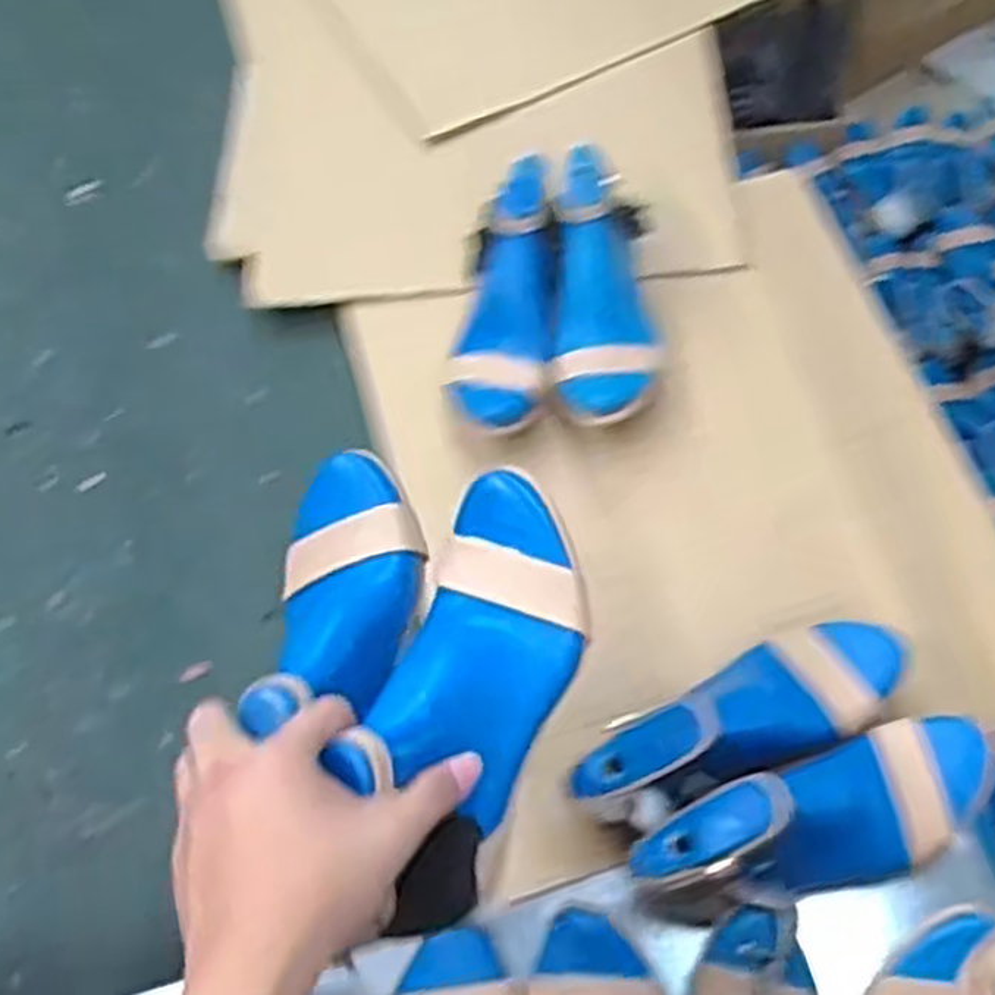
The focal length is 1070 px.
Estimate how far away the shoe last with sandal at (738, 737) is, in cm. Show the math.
Opposite edges: (571, 795), (906, 645)
Physical size ≈ 24.3 cm
Size in pixels = √((906 - 571)² + (795 - 645)²) = 367 px
Depth = focal length · physical size / size in pixels = 1070 · 24.3 / 367 = 70.8 cm
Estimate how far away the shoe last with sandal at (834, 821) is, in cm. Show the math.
Opposite edges: (635, 896), (994, 762)
Physical size ≈ 24.7 cm
Size in pixels = √((994 - 635)² + (896 - 762)²) = 383 px
Depth = focal length · physical size / size in pixels = 1070 · 24.7 / 383 = 69.0 cm
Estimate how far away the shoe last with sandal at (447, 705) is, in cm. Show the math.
Opposite edges: (556, 517), (380, 934)
Physical size ≈ 22.9 cm
Size in pixels = √((556 - 380)² + (934 - 517)²) = 453 px
Depth = focal length · physical size / size in pixels = 1070 · 22.9 / 453 = 54.1 cm
